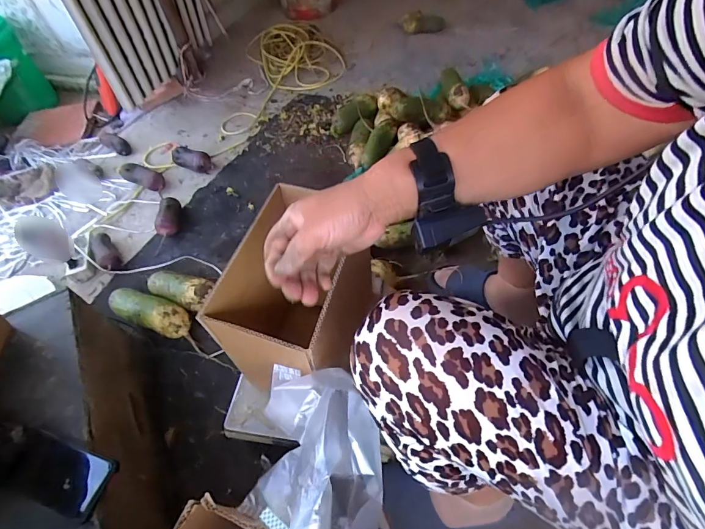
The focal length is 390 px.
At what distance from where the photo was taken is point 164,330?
32.89 inches

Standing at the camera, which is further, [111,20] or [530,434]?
[111,20]

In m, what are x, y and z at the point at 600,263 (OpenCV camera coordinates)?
(0.281, -0.001, 0.445)

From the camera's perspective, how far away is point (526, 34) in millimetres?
1341

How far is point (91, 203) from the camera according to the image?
1139 millimetres

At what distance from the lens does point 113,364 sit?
74.9 centimetres

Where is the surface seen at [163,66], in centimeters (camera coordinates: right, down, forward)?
(-63.2, -66.1, 131.1)

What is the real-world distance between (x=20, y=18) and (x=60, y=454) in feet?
5.218

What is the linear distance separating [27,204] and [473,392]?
1354 millimetres

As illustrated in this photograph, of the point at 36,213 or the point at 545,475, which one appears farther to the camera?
the point at 36,213

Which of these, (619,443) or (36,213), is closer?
(619,443)

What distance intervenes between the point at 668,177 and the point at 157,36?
4.956 feet

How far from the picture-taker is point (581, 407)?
334 mm

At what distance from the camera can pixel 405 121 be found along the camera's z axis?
103.7 centimetres

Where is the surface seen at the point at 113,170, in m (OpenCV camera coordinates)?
(-0.720, -0.285, 1.184)

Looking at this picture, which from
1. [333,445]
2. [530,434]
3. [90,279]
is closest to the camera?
[530,434]

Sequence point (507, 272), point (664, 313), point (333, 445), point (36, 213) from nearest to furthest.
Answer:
point (664, 313), point (333, 445), point (507, 272), point (36, 213)

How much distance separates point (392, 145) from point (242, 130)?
0.495 m

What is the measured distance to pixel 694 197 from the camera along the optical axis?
0.227 metres

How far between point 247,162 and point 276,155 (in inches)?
3.42

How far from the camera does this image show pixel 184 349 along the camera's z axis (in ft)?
2.757

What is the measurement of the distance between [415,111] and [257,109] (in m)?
0.567

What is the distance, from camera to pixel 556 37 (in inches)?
52.02
